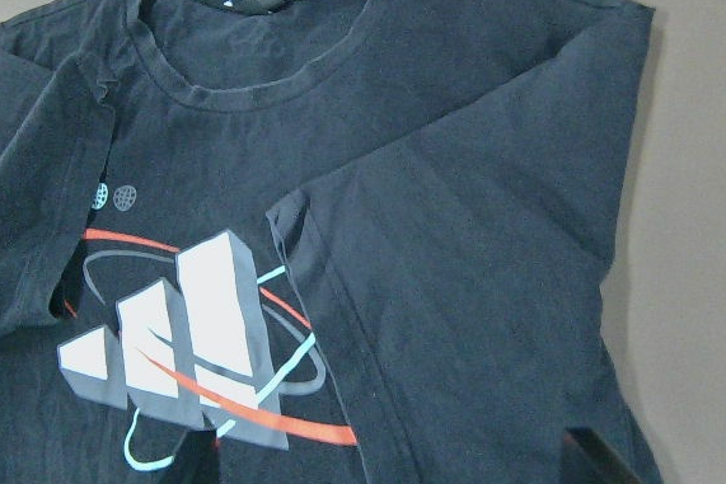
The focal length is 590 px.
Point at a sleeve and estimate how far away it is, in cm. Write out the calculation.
Position in the image: (446, 257)
Edges: (282, 258), (606, 271)
Size in pixels = sqrt((606 - 282)^2 + (271 - 258)^2) = 324 px
True size: about 16.7 cm
Distance from the camera = focal length * true size / size in pixels = 590 * 16.7 / 324 = 30.4 cm
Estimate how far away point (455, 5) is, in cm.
33.1
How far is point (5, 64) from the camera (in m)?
0.440
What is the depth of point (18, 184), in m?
0.418
